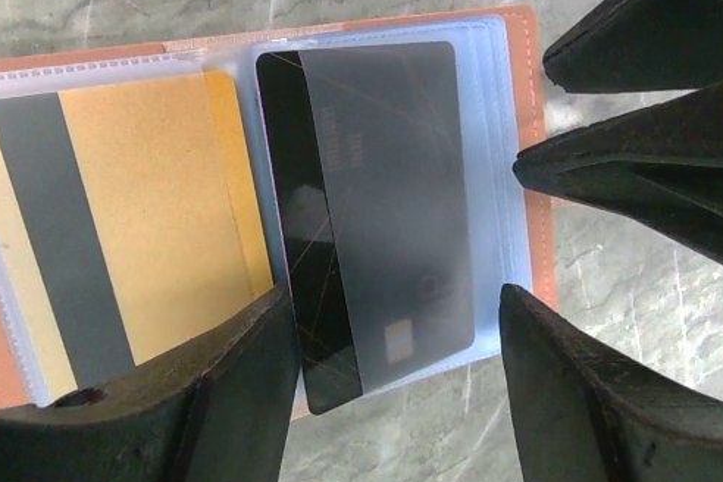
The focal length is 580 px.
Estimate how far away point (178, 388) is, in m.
0.08
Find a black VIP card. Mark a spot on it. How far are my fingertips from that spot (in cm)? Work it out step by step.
Where the fingertips would meet: pixel (410, 295), depth ≈ 14.9 cm
Black VIP card: pixel (363, 119), depth ≈ 14.2 cm
Forward = object depth - fingertip depth = 14.2 - 14.9 = -0.7 cm
Right of the fingertips ≈ -1.2 cm
Down from the fingertips ≈ -4.4 cm
Straight-line distance = √(forward² + right² + down²) = √((-0.7)² + (-1.2)² + (-4.4)²) = 4.6 cm
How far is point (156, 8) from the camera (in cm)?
13.2
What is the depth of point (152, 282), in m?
0.13
